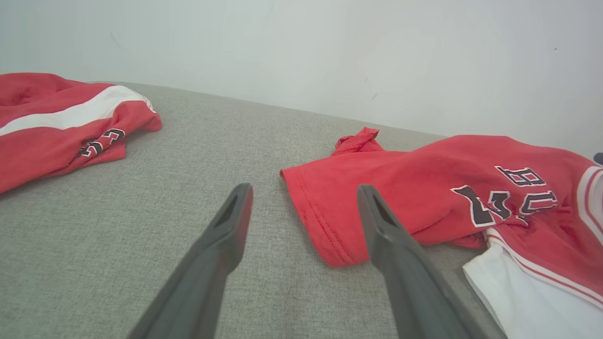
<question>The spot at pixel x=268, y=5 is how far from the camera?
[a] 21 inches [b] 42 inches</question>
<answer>a</answer>
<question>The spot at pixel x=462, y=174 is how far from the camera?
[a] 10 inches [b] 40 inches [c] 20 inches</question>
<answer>a</answer>
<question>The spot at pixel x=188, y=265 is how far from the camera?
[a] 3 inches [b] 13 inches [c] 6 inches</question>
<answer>a</answer>
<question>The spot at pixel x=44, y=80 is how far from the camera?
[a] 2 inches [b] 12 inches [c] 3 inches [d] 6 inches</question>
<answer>b</answer>
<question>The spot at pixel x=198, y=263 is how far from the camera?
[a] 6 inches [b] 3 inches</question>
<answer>b</answer>
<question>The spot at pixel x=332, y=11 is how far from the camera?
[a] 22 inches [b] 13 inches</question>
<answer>a</answer>
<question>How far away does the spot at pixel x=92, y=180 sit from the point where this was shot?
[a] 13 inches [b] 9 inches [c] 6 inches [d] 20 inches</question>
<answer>b</answer>
